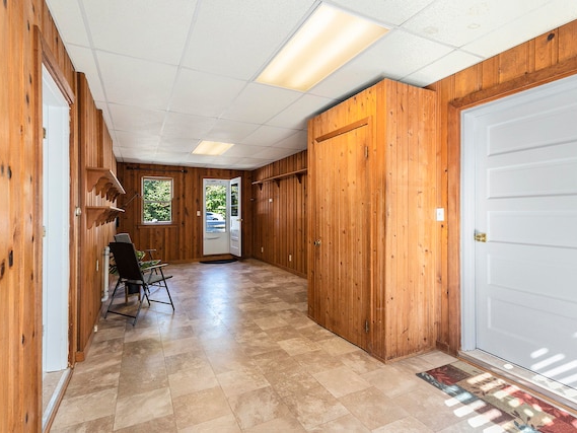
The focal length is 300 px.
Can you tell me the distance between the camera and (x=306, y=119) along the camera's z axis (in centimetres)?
389

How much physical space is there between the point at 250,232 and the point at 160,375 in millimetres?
6168

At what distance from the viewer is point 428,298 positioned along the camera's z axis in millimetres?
2769

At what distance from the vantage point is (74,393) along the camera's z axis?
7.10ft

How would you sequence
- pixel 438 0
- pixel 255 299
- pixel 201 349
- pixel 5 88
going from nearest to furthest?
pixel 5 88 → pixel 438 0 → pixel 201 349 → pixel 255 299

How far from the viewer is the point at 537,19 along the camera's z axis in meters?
1.87

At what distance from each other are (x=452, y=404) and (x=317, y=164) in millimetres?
2536

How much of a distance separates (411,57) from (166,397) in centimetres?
312

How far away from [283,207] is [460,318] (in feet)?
15.5

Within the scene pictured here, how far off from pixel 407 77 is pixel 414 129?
465 mm

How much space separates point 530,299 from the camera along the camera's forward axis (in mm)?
2278

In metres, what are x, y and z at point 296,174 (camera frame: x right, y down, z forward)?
(0.18, -0.86, 6.17)

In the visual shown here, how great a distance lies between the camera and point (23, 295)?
1.40 m

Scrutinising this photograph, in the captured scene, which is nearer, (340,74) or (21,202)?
(21,202)

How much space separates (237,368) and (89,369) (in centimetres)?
121

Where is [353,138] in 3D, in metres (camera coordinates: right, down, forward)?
(0.65, -0.78, 2.94)

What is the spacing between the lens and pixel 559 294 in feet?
6.89

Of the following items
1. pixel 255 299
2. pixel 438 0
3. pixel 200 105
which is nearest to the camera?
pixel 438 0

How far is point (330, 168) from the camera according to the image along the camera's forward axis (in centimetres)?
330

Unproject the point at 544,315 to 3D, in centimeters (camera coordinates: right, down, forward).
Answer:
(192, 74, 219)

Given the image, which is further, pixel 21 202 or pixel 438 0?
pixel 438 0

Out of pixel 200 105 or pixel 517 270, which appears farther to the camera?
pixel 200 105

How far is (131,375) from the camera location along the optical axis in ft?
7.92
